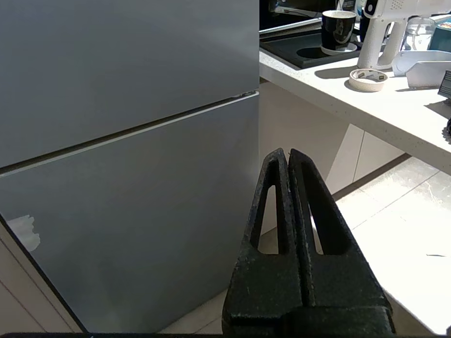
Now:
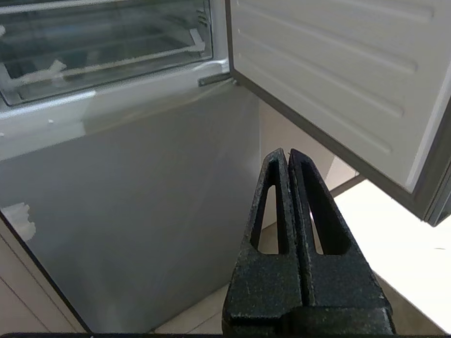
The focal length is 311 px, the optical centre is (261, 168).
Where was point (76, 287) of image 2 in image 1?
[78, 294]
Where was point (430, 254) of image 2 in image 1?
[426, 261]
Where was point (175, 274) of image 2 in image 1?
[175, 281]
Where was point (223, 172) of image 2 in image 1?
[222, 182]
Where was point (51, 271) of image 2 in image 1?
[54, 279]
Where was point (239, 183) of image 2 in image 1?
[238, 191]
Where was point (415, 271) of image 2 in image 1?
[411, 278]
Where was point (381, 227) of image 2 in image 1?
[377, 233]
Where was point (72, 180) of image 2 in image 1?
[75, 191]
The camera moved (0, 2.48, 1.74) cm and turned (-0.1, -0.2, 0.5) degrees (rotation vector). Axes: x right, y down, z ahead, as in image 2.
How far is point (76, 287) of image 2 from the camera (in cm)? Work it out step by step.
Same point in image 1: (78, 294)
Lens distortion: small
Corrected for the turn = (78, 294) rotated by (0.1, 0.2, -0.5) degrees = (81, 295)
Shift in y = 295 - 287 = 8 px, too small to triangulate
Estimated depth ≈ 73.5 cm
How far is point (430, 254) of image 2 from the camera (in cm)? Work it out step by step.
Same point in image 1: (426, 261)
Lens distortion: small
Corrected for the turn = (426, 261) rotated by (0.1, 0.2, -0.5) degrees = (428, 259)
Shift in y = 259 - 254 = 5 px, too small to triangulate
Estimated depth ≈ 125.6 cm
